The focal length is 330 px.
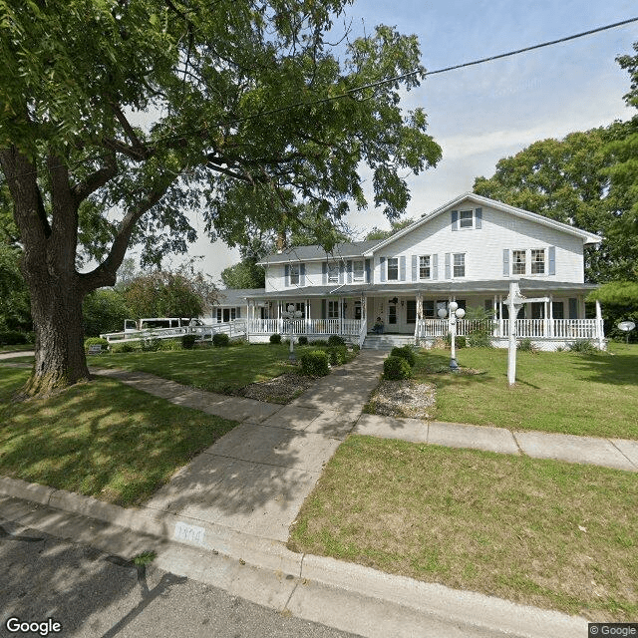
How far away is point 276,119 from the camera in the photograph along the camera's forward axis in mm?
6211

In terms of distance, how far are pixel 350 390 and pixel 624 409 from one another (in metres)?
5.69

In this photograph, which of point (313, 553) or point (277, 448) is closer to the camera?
point (313, 553)

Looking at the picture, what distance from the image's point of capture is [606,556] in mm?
2908

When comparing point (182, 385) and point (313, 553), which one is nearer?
point (313, 553)

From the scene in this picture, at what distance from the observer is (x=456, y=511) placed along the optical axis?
3555mm

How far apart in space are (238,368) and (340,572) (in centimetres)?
863

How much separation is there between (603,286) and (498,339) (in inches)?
316

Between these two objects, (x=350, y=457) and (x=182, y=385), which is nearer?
(x=350, y=457)

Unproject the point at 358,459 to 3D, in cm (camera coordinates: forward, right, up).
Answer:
(473, 56, -199)

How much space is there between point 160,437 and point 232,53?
6.77 meters

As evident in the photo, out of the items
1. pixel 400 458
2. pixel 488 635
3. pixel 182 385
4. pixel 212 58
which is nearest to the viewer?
pixel 488 635

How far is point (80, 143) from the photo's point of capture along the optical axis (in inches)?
217

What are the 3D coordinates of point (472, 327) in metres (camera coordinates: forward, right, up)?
(18.14, 8.34, -0.46)

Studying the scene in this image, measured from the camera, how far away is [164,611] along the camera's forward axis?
103 inches

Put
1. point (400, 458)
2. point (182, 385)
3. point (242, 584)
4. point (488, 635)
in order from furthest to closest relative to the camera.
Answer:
point (182, 385) → point (400, 458) → point (242, 584) → point (488, 635)

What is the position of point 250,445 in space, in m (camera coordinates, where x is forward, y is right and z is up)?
(5.26, -1.08, -1.99)

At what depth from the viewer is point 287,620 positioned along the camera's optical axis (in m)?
2.56

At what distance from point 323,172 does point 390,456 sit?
6507 millimetres

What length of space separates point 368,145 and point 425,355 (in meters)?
9.67

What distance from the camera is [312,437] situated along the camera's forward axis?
18.2 feet

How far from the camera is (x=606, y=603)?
2.51 meters

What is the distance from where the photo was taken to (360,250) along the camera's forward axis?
963 inches
